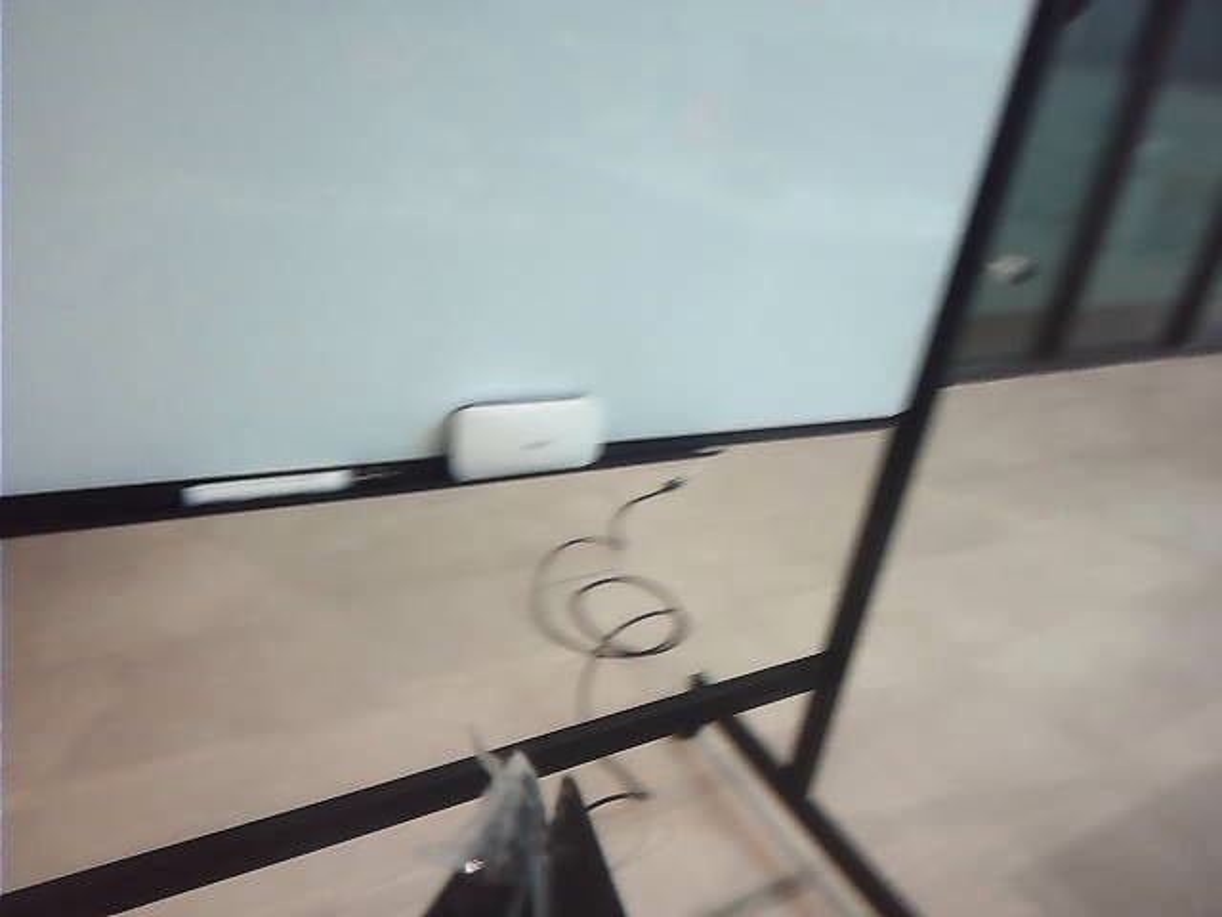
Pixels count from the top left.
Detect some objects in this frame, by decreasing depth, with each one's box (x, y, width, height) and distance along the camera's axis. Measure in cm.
- black cable: [531, 478, 158, 334]; 165.9 cm
- white whiteboard marker: [181, 468, 174, 38]; 65.9 cm

